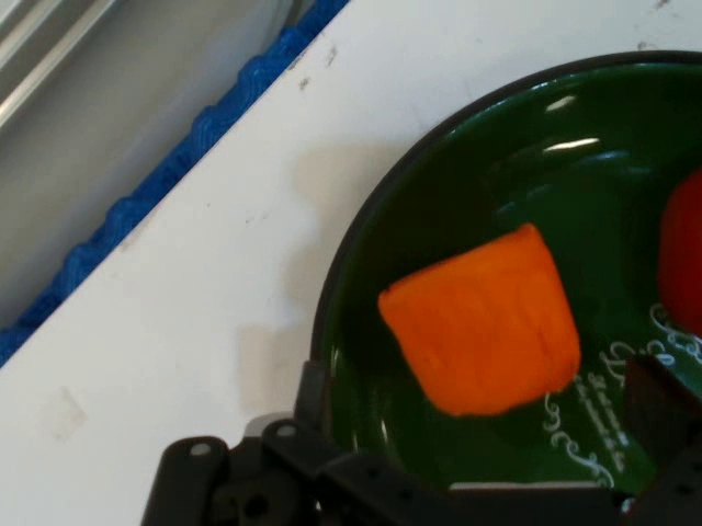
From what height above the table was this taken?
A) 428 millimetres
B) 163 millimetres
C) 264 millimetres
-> C) 264 millimetres
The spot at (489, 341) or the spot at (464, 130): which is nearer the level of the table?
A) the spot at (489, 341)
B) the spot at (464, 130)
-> B) the spot at (464, 130)
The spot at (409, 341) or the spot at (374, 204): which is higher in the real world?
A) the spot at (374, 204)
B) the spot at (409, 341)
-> B) the spot at (409, 341)
